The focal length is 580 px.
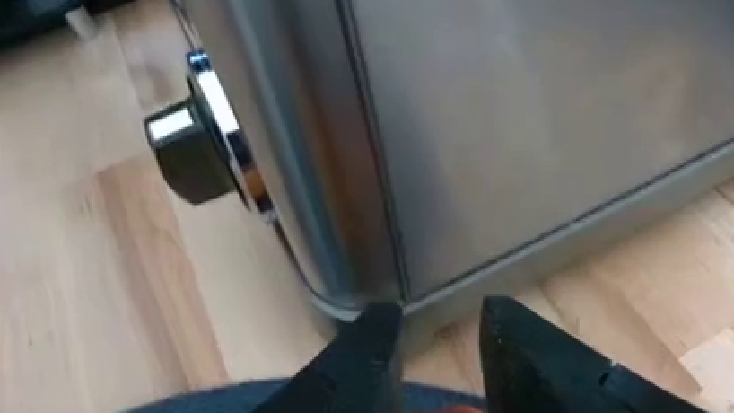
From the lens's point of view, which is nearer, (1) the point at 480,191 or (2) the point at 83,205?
(1) the point at 480,191

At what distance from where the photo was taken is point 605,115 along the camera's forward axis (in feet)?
0.52

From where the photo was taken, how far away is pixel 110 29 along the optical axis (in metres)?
0.35

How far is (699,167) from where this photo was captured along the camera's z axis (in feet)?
0.67

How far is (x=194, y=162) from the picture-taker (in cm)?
17.4

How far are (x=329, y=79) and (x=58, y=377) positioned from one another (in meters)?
0.17

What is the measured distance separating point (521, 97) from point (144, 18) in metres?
0.29

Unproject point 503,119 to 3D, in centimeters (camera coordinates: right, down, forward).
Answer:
(3.3, -2.1, 14.1)

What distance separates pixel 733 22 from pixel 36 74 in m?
0.34

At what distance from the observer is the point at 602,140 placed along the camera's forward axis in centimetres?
16.7

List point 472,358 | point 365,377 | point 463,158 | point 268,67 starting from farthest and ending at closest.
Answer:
point 472,358, point 463,158, point 268,67, point 365,377

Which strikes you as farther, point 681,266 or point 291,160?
point 681,266

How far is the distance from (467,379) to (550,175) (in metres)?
0.08

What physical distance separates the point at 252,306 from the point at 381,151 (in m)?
0.12

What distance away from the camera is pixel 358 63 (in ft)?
0.37

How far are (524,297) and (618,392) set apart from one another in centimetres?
14.9

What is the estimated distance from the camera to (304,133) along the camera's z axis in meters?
0.13

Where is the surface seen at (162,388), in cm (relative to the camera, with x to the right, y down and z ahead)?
(-7.3, 6.5, 21.0)

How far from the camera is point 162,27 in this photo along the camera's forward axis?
1.128 ft

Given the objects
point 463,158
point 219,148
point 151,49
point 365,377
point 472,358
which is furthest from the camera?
point 151,49

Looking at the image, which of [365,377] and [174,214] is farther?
[174,214]

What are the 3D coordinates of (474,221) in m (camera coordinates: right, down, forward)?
(0.031, 0.004, 0.166)

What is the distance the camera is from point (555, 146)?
0.16 meters
